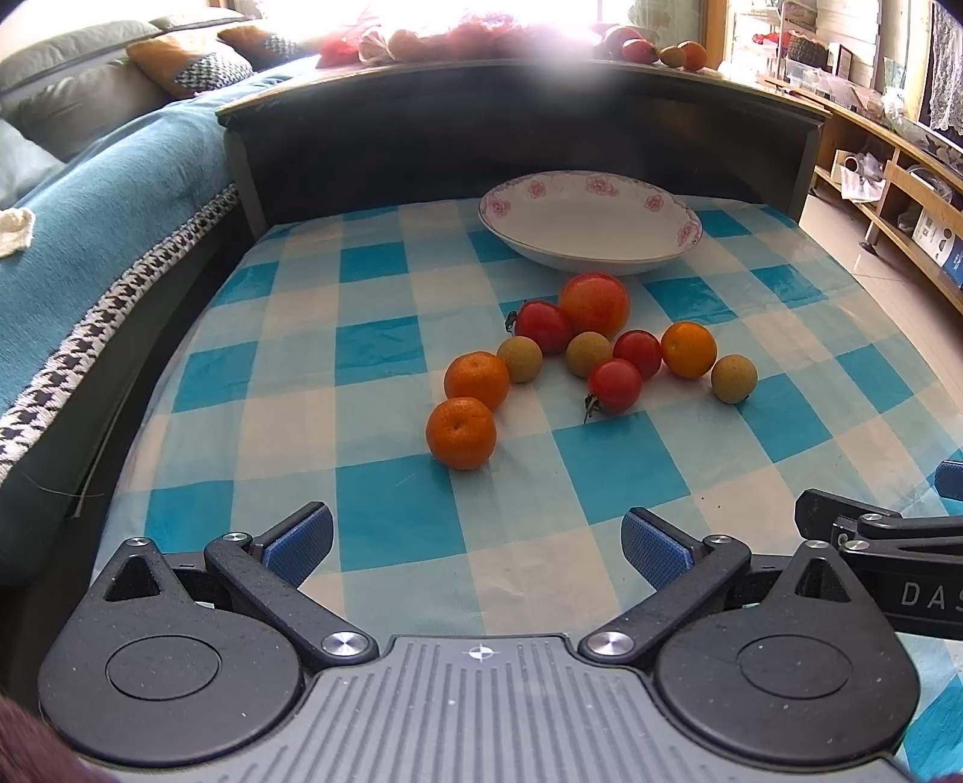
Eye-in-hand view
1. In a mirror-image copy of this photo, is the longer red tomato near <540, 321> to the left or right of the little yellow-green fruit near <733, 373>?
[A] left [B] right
B
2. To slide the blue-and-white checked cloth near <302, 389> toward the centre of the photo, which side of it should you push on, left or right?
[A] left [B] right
A
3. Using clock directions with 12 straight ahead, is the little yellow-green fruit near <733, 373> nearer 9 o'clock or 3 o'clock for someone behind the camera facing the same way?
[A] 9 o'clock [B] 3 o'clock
B
